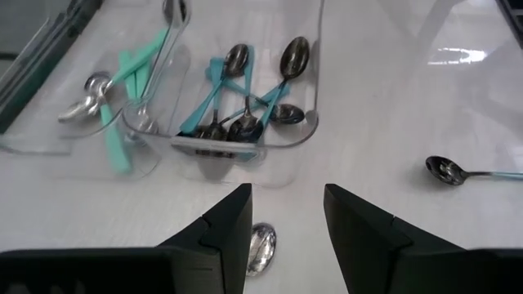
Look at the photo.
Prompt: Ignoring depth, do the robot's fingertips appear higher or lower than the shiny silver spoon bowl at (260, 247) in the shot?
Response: In the shot, the robot's fingertips appear higher than the shiny silver spoon bowl at (260, 247).

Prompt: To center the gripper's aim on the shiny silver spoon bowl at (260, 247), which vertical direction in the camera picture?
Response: Move the hand down.

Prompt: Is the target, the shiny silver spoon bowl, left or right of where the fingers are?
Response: I'm going with left.

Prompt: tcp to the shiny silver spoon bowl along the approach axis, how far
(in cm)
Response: The shiny silver spoon bowl is 11.2 cm ahead.

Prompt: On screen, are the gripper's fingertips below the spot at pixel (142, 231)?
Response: No.

